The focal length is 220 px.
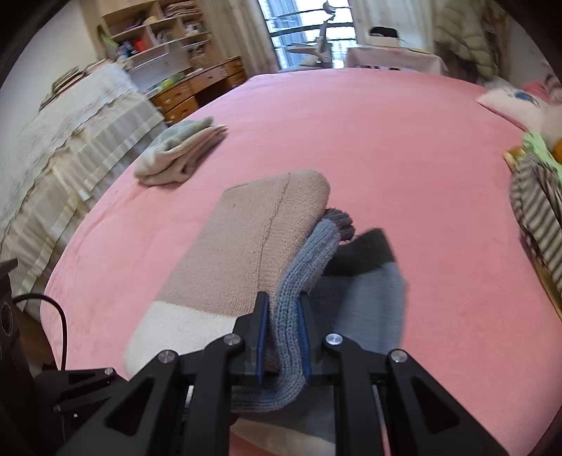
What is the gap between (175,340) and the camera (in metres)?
0.121

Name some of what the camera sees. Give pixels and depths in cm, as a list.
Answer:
- sweater (253, 239): 16.4 cm

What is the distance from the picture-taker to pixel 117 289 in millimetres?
301

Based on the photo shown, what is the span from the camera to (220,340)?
7.6 centimetres

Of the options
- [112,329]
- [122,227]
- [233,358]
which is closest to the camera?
[233,358]

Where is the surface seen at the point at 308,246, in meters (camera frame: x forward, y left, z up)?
(0.137, -0.017, -0.003)

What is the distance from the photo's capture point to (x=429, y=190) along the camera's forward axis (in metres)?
0.281

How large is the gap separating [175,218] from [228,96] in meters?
0.875

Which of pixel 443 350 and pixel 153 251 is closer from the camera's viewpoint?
pixel 443 350

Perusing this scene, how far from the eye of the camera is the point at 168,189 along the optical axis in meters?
0.463

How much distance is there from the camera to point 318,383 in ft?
0.216

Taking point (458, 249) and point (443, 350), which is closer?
point (443, 350)

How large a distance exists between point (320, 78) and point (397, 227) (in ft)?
3.017

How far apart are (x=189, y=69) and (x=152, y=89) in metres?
0.560

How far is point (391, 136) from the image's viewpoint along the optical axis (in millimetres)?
386

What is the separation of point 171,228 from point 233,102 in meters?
0.728

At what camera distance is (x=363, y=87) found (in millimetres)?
618

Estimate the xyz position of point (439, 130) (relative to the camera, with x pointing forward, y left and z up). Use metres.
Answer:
(0.374, -0.393, 0.279)
